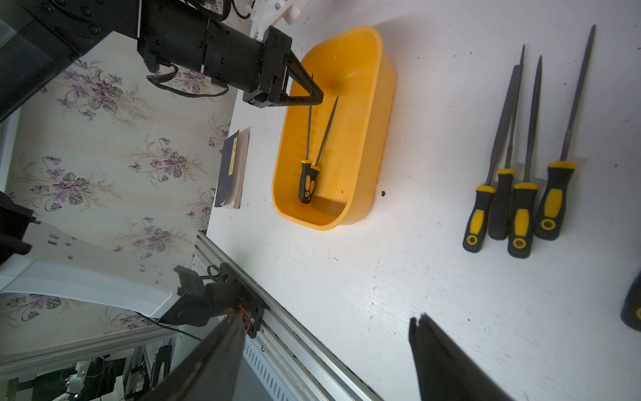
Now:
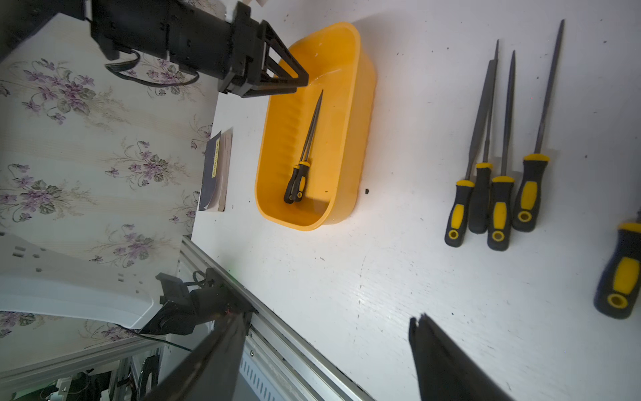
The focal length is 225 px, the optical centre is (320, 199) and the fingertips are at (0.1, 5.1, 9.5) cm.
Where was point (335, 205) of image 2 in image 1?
[352, 206]
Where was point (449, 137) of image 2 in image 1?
[470, 142]
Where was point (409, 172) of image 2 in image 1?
[427, 176]
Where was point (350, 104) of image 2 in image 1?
[370, 108]
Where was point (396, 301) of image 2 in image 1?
[411, 304]
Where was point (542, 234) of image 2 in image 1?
[566, 243]
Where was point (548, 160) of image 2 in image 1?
[575, 168]
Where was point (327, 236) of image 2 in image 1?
[342, 237]
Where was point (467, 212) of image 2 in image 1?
[487, 218]
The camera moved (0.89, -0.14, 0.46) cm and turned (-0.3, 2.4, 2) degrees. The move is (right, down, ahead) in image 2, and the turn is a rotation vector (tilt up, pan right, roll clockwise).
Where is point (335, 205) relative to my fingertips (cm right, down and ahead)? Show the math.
Match in image 1: (352, 206)
Lens distortion: small
Without the rotation = (352, 206) rotated by (0.3, -2.4, -2) degrees = (343, 204)
Disparity in x = 343 - 335 = 8 px, too small to triangulate
Estimated depth ≈ 25.2 cm
Right of the camera = (x - centre x) * depth / focal length = (335 - 320) * 25.2 / 225 = 1.7 cm
Down from the camera = (y - centre y) * depth / focal length = (205 - 199) * 25.2 / 225 = 0.7 cm
From the fingertips = (right, down, depth) - fingertips = (1.7, 0.7, 25.2) - (0.1, 5.1, 9.5) = (1.6, -4.4, 15.7) cm
Is that point where the fingertips would close? no
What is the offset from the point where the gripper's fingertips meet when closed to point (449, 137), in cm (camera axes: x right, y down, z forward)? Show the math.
Match in image 1: (470, 142)
Lens distortion: small
Without the rotation = (470, 142) rotated by (0.3, -2.4, -2) degrees = (455, 137)
Disparity in x = 455 - 449 = 6 px, too small to triangulate
Estimated depth ≈ 23.9 cm
Right of the camera ≈ 13.7 cm
Down from the camera ≈ -6.1 cm
From the fingertips = (right, down, depth) - fingertips = (13.7, -6.1, 23.9) - (0.1, 5.1, 9.5) = (13.6, -11.2, 14.4) cm
Is that point where the fingertips would close? no
